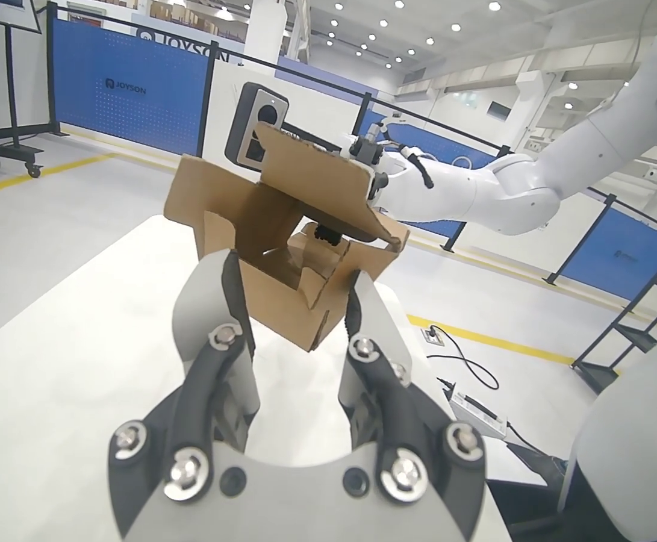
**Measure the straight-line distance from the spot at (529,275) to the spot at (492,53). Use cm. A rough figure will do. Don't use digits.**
Three hundred eighty-six centimetres.

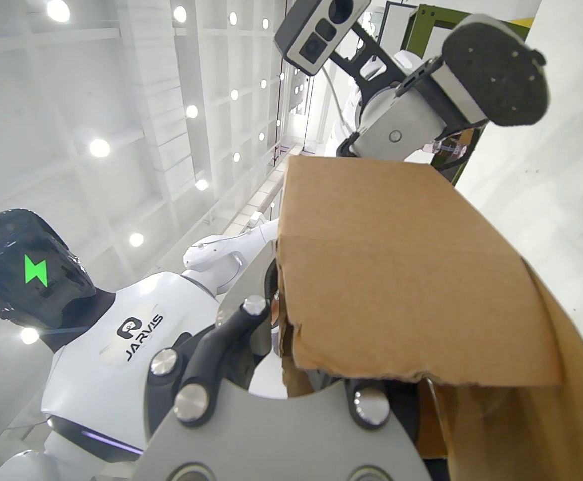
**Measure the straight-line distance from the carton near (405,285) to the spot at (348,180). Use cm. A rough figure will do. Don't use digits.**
Five centimetres.

